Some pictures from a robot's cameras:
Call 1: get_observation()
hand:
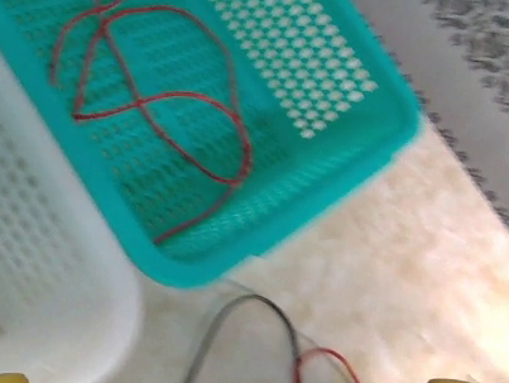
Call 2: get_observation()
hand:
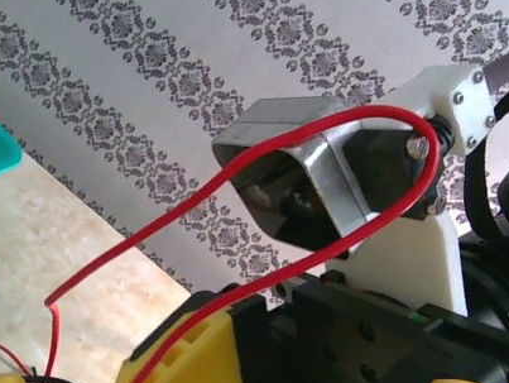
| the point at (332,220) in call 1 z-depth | 0.44 m. |
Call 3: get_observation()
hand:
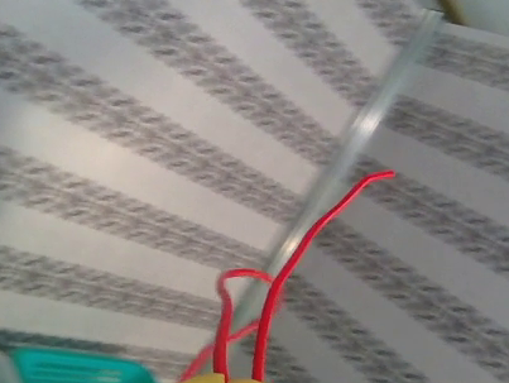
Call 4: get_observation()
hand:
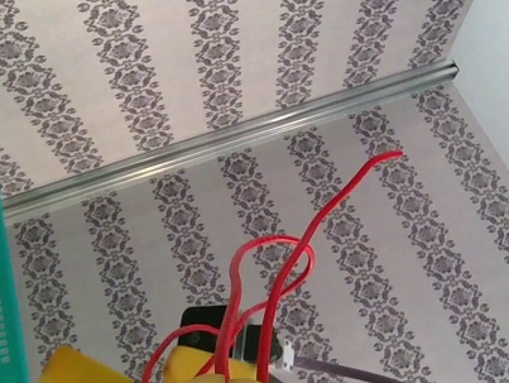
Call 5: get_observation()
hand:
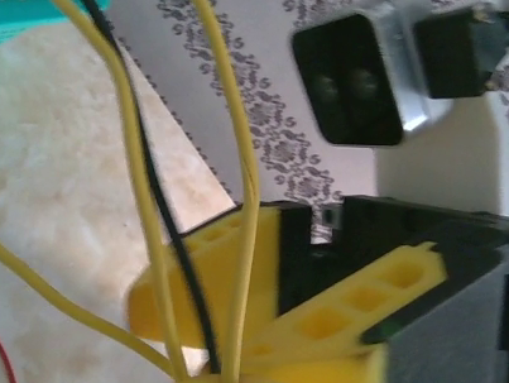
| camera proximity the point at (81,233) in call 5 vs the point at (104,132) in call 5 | The point at (81,233) in call 5. |
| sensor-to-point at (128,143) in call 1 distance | 0.37 m. |
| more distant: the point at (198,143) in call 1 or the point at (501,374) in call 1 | The point at (501,374) in call 1. |
